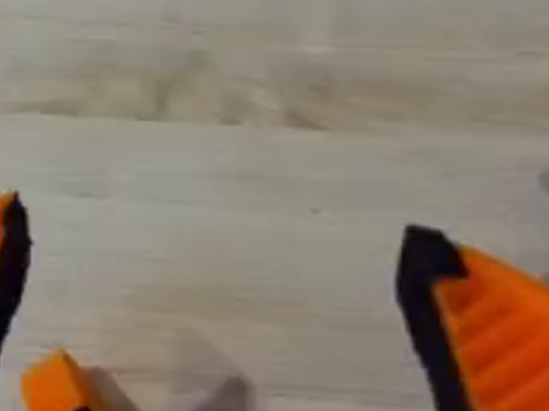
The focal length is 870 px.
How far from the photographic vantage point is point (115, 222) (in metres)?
0.429

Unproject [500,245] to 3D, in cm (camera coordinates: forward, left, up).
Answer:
(42.1, -10.5, -1.9)

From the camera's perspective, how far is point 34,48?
1.543 ft

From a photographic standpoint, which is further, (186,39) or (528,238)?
(186,39)

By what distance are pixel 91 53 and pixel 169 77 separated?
47mm

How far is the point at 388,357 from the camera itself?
40.0cm

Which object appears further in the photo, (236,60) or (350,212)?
(236,60)

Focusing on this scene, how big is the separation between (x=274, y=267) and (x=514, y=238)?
0.114m

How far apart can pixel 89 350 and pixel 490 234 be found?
0.198 meters

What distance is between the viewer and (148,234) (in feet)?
1.395

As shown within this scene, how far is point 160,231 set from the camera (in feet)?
1.397

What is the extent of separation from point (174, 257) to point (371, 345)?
10.2 centimetres

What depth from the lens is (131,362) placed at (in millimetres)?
401

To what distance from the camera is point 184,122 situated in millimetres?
450

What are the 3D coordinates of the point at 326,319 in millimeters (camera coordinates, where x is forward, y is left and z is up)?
(407, -23, -53)

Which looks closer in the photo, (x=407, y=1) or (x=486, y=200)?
(x=486, y=200)

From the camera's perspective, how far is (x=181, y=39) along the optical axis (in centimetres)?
47.1

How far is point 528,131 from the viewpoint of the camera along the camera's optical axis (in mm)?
445

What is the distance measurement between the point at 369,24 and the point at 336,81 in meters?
0.040

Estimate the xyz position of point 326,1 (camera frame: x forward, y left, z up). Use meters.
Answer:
(0.479, -0.028, 0.113)

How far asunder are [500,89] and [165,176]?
177 millimetres
